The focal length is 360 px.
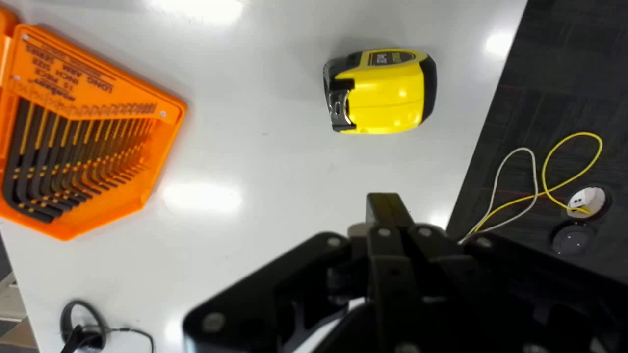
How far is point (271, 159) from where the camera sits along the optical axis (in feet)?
1.10

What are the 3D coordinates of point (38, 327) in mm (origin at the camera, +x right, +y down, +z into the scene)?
(-331, 179, 428)

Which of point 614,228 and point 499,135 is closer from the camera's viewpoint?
point 499,135

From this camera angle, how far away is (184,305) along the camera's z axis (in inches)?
16.58

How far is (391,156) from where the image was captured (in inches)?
13.26

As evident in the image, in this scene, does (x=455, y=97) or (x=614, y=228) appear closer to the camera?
(x=455, y=97)

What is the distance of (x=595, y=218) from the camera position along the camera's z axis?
1619 mm

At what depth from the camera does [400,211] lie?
14.8 centimetres

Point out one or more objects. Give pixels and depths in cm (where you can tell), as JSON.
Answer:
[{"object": "cable", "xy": [83, 328]}, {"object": "metal hook", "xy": [338, 105], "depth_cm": 24.4}]

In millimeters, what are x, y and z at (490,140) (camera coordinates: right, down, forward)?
(702, -147, 1453)

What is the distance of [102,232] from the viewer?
371mm

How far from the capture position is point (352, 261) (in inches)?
4.78

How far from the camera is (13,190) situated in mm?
330

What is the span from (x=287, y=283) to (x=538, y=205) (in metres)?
1.80

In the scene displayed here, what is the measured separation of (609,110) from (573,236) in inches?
23.06

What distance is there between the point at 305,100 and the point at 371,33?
76 mm

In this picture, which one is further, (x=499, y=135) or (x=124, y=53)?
(x=499, y=135)

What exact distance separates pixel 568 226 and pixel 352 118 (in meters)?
1.78
